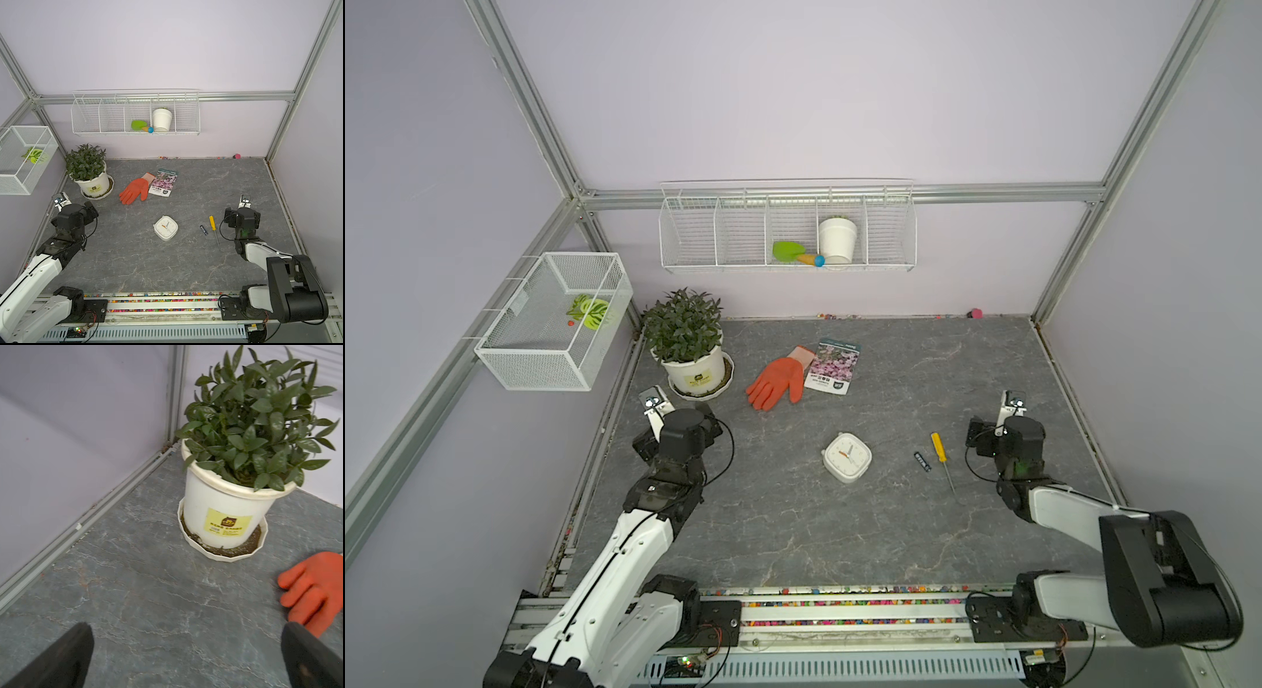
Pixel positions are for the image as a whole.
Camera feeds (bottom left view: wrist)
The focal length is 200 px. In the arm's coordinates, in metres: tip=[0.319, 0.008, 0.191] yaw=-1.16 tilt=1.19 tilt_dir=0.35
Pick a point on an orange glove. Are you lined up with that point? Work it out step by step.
Orange glove: pixel (327, 591)
Spot straight below the gripper: (160, 676)
Offset right in the image ≈ 0.248 m
Offset up in the image ≈ 0.099 m
Image right, in the arm's axes = (cos(yaw), sin(yaw)) = (cos(-1.16), sin(-1.16)) = (0.399, -0.917)
Image up, in the arm's axes = (-sin(yaw), cos(yaw)) = (0.917, 0.399)
Move = offset right × image right + offset up × image up = 0.248 × (0.399, -0.917) + 0.099 × (0.917, 0.399) = (0.190, -0.188) m
Goal = tip + move = (0.319, 0.008) + (0.190, -0.188) = (0.509, -0.180) m
Distance to move = √(0.190² + (-0.188)²) = 0.267 m
Lined up (within 0.02 m)? 0.267 ≥ 0.02, so no
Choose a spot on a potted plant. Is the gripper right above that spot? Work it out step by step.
Potted plant: pixel (223, 510)
Spot straight below the gripper: (160, 676)
Offset right in the image ≈ 0.066 m
Offset up in the image ≈ 0.161 m
Image right, in the arm's axes = (cos(yaw), sin(yaw)) = (cos(-1.16), sin(-1.16)) = (0.399, -0.917)
Image up, in the arm's axes = (-sin(yaw), cos(yaw)) = (0.917, 0.399)
Move = offset right × image right + offset up × image up = 0.066 × (0.399, -0.917) + 0.161 × (0.917, 0.399) = (0.174, 0.004) m
Goal = tip + move = (0.319, 0.008) + (0.174, 0.004) = (0.493, 0.012) m
Distance to move = √(0.174² + 0.004²) = 0.174 m
Lined up (within 0.02 m)? 0.174 ≥ 0.02, so no
